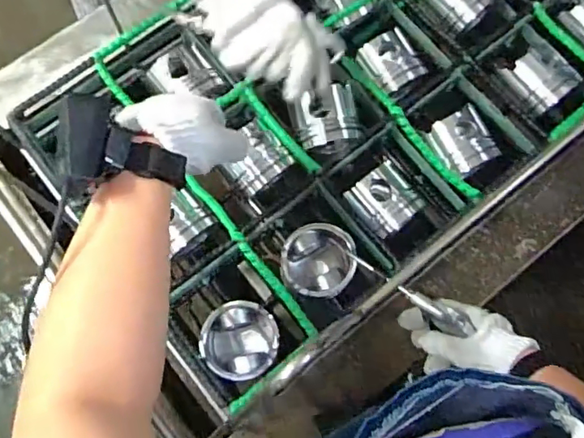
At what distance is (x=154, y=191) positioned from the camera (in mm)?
412

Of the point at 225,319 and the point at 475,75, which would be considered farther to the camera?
the point at 475,75

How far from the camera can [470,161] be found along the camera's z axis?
2.410 ft

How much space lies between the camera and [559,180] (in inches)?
29.68

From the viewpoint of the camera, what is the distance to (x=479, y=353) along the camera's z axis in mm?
589

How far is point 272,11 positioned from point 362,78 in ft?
0.681

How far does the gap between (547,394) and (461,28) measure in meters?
0.599

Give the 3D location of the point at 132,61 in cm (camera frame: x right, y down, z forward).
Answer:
(-22.2, -21.9, 75.8)

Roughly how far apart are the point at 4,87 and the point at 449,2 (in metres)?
0.663

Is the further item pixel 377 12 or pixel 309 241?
pixel 377 12

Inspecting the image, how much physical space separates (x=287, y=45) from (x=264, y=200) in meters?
0.249

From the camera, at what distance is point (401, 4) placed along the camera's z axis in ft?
2.646

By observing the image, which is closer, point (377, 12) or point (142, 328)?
point (142, 328)

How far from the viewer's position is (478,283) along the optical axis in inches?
28.46

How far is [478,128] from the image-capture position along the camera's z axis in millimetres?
732

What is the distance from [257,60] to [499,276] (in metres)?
0.423

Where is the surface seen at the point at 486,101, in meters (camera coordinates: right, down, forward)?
(0.272, -0.164, 0.763)

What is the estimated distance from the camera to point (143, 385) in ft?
1.220

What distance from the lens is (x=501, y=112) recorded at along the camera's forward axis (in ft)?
2.484

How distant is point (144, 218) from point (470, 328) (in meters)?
0.392

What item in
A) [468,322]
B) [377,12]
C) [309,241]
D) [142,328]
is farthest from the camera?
[377,12]

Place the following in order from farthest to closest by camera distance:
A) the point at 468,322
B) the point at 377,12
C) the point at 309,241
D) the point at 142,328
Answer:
1. the point at 377,12
2. the point at 309,241
3. the point at 468,322
4. the point at 142,328

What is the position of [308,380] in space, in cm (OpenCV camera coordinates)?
(2.1, 20.1, 68.1)
